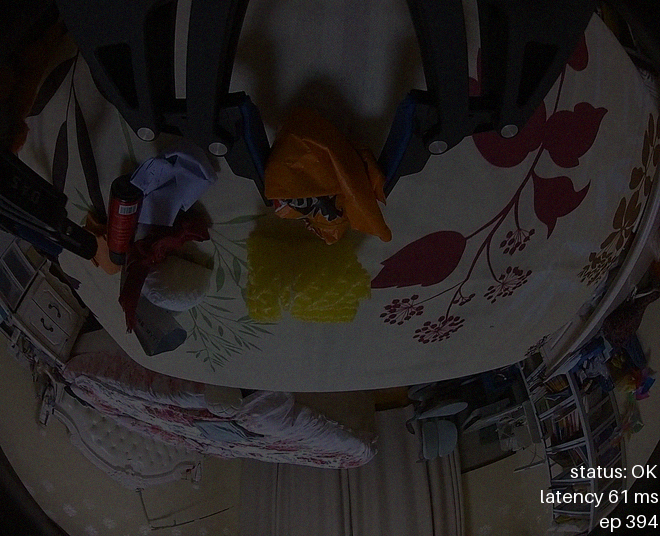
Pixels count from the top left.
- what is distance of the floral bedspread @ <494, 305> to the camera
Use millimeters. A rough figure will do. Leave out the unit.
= 221
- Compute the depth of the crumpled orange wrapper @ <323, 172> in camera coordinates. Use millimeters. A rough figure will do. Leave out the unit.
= 90
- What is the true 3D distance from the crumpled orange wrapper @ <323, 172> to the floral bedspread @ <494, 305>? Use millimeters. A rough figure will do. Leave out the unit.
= 234
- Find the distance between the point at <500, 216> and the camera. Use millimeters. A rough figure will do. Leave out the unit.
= 149
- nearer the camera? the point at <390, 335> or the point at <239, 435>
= point at <390, 335>
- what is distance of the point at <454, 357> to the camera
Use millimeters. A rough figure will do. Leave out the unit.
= 297
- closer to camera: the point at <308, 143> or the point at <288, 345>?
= point at <308, 143>
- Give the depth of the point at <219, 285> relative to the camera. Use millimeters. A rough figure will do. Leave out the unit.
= 184
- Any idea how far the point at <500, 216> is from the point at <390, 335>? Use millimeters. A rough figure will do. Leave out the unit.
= 153
